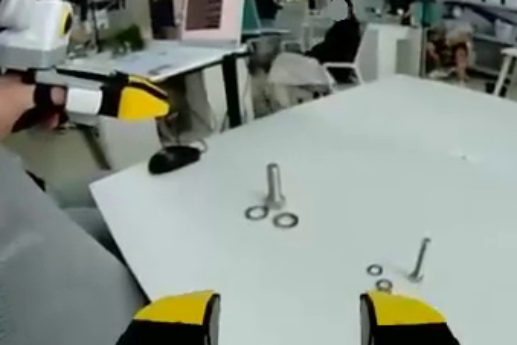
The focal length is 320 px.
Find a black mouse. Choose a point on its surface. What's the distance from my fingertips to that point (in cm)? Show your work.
Where the fingertips would meet: at (300, 286), depth ~ 12.8 cm
Black mouse: at (171, 157), depth ~ 61.9 cm
Ahead = object depth - fingertip depth = 61.9 - 12.8 = 49.1 cm
Right of the fingertips ~ -21.5 cm
Down from the fingertips ~ -4.9 cm
Total distance = sqrt(ahead**2 + right**2 + down**2) = sqrt(49.1**2 + (-21.5)**2 + (-4.9)**2) = 53.8 cm
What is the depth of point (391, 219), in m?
0.430
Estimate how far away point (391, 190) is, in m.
0.498
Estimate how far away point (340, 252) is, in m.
0.381
